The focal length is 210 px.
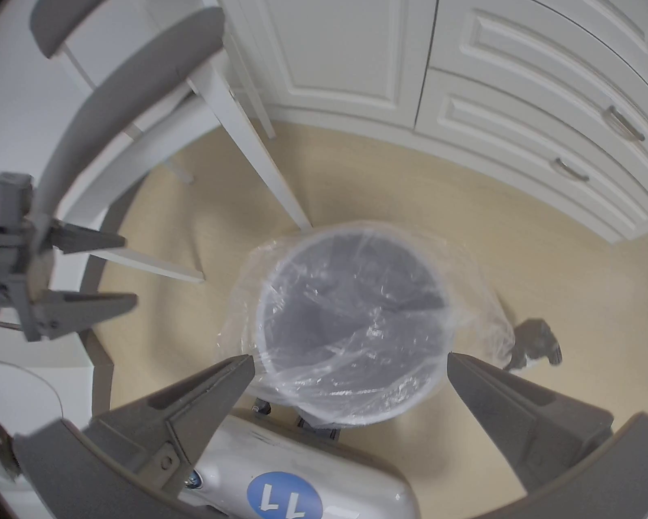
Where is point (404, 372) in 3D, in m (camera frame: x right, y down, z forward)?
(0.091, 0.132, 0.216)

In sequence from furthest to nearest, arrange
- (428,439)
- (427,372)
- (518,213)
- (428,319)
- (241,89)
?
(241,89), (518,213), (428,439), (428,319), (427,372)

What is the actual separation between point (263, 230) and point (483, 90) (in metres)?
0.60

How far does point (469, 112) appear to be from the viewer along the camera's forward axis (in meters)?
0.32

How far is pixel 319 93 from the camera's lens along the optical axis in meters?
0.47

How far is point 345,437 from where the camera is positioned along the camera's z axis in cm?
39.8

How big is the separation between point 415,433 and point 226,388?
51.5 centimetres

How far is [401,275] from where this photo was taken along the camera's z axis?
0.25 meters

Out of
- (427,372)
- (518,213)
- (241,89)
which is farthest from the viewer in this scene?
(241,89)

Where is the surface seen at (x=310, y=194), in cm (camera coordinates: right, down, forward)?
(-3.6, -17.5, 55.5)

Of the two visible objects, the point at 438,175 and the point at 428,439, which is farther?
the point at 438,175

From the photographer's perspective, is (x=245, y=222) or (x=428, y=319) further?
(x=245, y=222)

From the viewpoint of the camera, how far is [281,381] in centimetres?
22.6

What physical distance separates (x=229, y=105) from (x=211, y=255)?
47.4 cm

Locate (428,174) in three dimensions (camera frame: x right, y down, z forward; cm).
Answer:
(27.9, -23.1, 50.2)

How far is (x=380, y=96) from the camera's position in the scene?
399 millimetres

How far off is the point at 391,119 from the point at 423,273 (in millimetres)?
431

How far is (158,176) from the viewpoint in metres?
0.73

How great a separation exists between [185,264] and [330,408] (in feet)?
1.94

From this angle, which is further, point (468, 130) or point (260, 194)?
point (260, 194)

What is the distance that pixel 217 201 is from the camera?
615mm

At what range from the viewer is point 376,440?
38.3 cm

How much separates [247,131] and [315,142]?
43.7 cm
